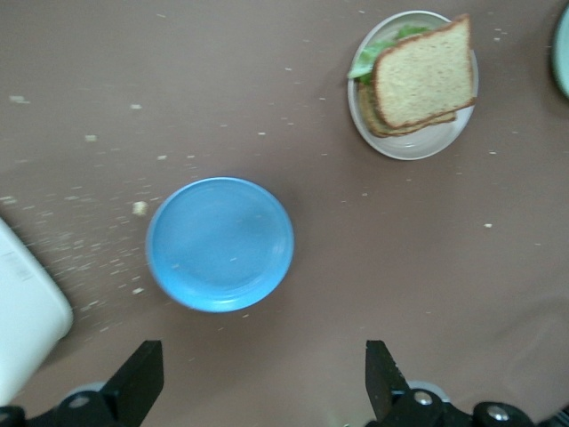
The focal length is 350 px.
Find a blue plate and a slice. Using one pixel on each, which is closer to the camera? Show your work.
Blue plate: pixel (220, 239), depth ≈ 49.6 cm
Slice: pixel (421, 80), depth ≈ 44.6 cm
Compare the depths: 44.6 < 49.6
Closer: slice
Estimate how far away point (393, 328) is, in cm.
60.4
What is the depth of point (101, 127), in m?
0.433
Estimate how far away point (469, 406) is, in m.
0.692
